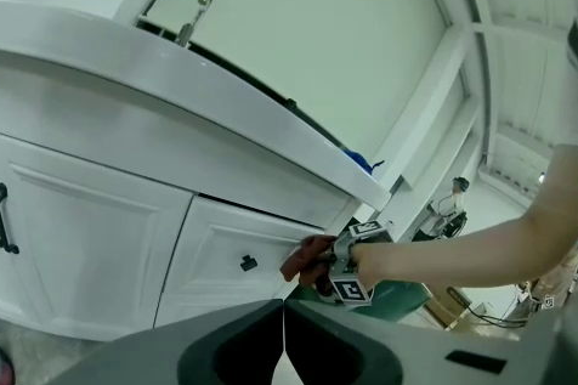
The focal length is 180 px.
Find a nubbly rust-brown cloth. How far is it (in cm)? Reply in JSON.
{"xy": [304, 264], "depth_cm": 38.1}
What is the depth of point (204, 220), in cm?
25.6
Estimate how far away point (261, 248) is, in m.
0.343
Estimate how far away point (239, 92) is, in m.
0.149
